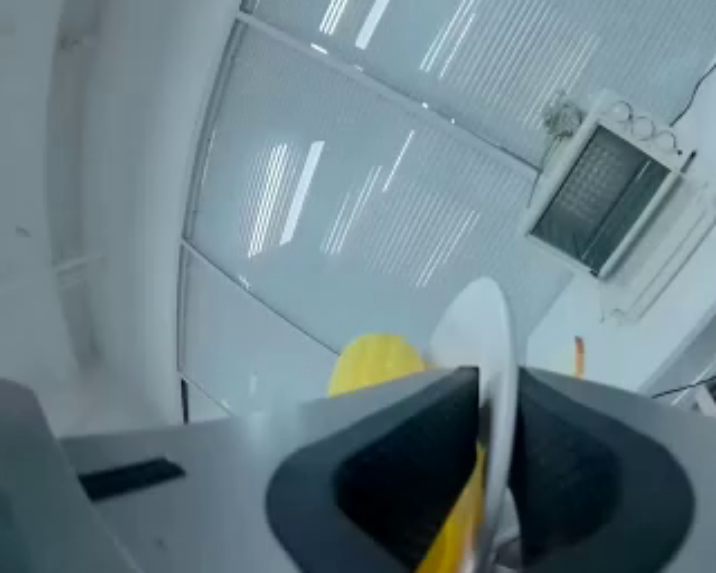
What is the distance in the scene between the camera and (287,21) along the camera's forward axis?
1.026 metres

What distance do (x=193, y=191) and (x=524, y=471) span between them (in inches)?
69.15

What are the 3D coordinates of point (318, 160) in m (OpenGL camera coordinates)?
(-0.156, 0.438, -1.193)

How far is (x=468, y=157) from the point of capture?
36.88 inches

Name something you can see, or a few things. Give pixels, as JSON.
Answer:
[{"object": "plate", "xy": [484, 357]}]

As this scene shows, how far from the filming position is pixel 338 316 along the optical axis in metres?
1.460

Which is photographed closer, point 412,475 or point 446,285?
point 412,475

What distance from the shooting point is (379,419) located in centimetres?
7.8

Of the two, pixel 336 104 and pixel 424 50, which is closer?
pixel 424 50

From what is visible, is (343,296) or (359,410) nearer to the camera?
(359,410)

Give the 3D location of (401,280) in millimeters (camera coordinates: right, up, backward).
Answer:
(154, 18, -1246)

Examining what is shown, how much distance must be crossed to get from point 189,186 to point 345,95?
2.979 ft

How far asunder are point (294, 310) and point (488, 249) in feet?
2.931

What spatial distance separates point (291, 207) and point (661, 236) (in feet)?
4.021

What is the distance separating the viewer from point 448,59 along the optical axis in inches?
32.77

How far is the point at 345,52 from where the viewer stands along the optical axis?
3.197 ft

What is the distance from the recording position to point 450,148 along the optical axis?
3.118ft

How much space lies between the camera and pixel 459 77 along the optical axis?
84.1 cm
